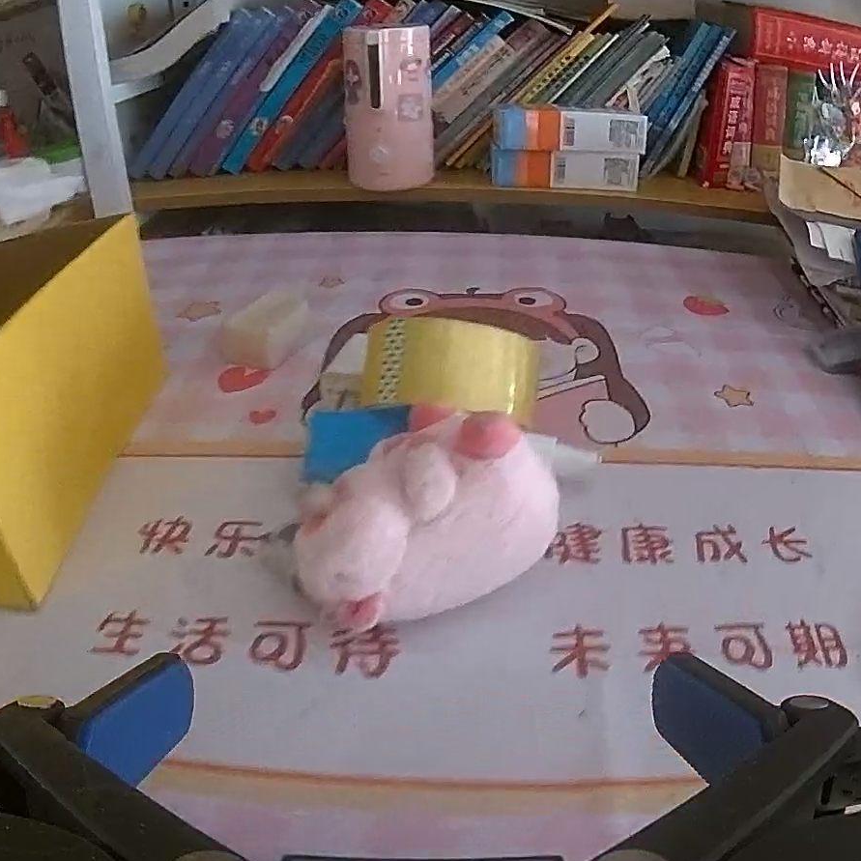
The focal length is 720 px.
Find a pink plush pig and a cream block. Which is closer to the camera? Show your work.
Pink plush pig: at (435, 522), depth ≈ 27.0 cm
Cream block: at (266, 324), depth ≈ 46.2 cm
Comparison: 27.0 < 46.2
Closer: pink plush pig
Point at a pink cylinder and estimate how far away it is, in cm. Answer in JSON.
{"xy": [387, 106], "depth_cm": 60.3}
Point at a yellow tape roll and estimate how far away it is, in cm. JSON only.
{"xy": [454, 367], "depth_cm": 33.1}
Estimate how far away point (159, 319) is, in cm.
54.6
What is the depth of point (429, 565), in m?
0.274
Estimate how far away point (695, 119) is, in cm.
65.5
